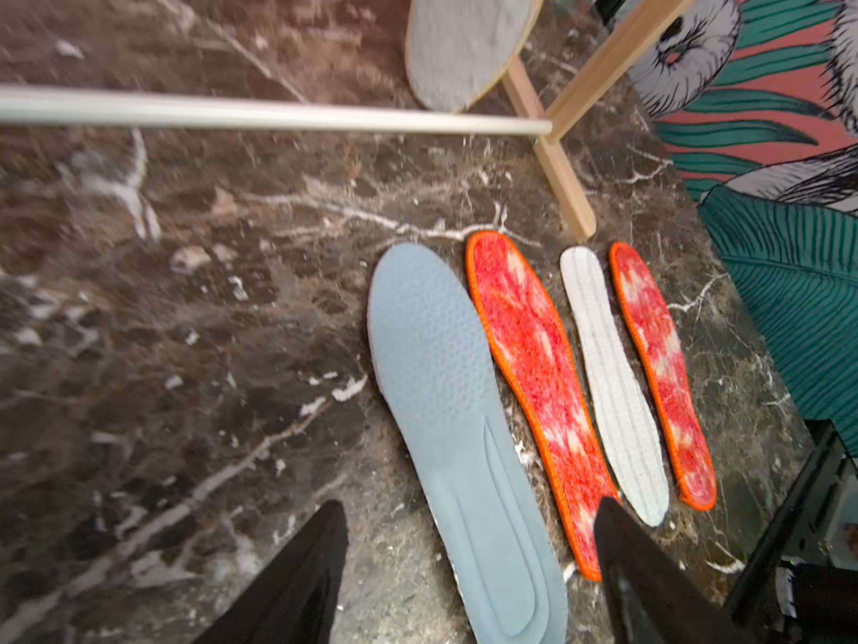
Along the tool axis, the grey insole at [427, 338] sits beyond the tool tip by 136 millimeters.
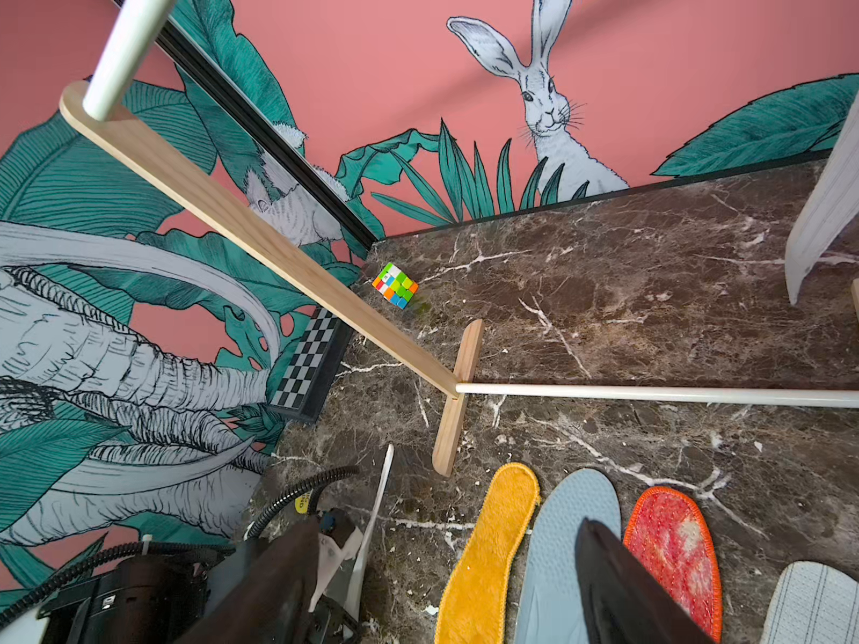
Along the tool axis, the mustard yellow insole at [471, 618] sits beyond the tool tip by 152 millimeters.
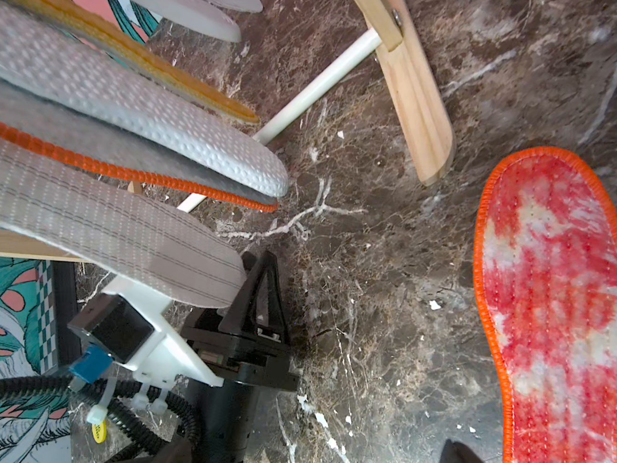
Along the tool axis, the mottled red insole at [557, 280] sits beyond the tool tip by 98 millimeters.
